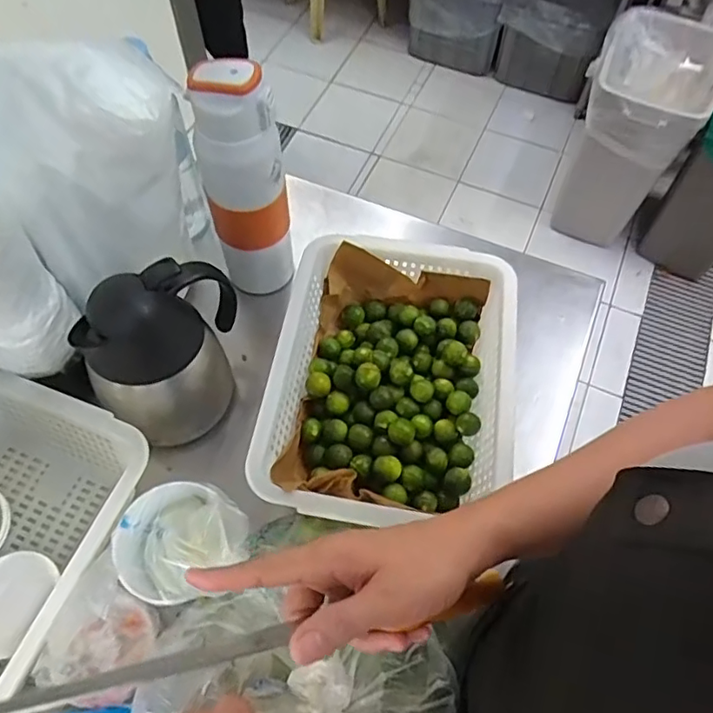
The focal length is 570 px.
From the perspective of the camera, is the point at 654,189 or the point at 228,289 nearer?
the point at 228,289

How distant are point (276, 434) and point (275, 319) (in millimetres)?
236

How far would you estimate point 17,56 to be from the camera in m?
0.41

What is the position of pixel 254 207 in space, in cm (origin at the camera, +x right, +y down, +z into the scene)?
(-10.7, -15.6, 60.0)

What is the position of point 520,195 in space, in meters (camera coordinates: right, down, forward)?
(0.647, -0.637, 2.258)

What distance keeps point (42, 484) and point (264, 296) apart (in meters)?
0.33

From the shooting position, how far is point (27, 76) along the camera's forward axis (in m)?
0.42

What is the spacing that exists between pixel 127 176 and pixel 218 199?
120mm

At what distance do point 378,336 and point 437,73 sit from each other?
227.3 centimetres

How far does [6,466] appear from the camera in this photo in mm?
604

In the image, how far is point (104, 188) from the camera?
0.47 m

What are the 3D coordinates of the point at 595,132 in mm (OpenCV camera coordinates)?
(646, -606, 1548)

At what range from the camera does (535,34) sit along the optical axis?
2184 millimetres

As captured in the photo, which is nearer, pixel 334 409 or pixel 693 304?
pixel 334 409

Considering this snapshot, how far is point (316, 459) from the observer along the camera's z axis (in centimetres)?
59.4

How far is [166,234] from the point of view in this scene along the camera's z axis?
23.10 inches

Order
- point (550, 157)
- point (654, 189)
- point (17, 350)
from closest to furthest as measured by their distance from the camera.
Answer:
point (17, 350) → point (654, 189) → point (550, 157)

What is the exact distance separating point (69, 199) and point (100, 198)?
0.02 m

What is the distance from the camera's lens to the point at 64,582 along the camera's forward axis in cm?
49.2

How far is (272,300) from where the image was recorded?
743mm

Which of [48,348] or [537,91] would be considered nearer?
[48,348]

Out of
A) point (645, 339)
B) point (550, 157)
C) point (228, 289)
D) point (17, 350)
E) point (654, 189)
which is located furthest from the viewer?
point (550, 157)

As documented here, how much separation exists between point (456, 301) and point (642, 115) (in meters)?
1.10
